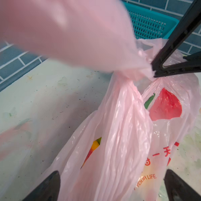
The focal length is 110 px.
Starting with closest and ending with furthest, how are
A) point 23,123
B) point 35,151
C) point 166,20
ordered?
point 35,151 → point 23,123 → point 166,20

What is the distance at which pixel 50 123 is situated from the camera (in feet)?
1.187

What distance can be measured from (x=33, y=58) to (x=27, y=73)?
0.066 meters

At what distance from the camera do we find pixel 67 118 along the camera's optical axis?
364 millimetres

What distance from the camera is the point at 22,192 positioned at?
0.898ft

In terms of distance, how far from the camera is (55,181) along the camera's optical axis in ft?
0.267

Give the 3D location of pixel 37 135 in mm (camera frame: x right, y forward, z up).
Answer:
(-185, 347, -98)

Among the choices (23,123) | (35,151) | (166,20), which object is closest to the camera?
(35,151)

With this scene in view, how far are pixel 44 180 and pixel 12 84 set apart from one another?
0.504 m

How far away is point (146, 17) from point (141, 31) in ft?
0.168

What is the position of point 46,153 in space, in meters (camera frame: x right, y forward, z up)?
(-0.146, 0.315, -0.136)

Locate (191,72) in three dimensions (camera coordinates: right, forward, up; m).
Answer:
(0.091, 0.105, 0.026)

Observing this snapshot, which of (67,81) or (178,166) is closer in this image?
(178,166)

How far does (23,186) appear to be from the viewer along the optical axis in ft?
0.920

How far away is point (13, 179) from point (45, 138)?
11.1 centimetres

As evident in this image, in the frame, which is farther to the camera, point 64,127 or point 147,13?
point 147,13

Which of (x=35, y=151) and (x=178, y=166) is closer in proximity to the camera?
(x=178, y=166)

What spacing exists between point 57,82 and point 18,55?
0.582ft

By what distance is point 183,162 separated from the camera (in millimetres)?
252

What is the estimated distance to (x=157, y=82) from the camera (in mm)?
130

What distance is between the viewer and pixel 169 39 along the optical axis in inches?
3.99

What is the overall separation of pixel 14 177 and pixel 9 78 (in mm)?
352

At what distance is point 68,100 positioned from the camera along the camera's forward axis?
398mm
